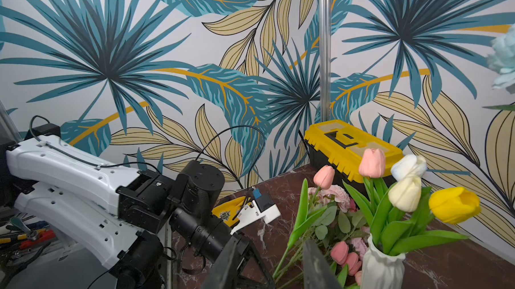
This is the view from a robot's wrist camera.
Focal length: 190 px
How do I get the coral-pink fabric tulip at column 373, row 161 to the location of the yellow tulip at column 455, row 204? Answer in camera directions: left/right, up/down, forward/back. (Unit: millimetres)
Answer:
45mm right, 35mm down and 76mm back
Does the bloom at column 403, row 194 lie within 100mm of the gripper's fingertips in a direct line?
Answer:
no
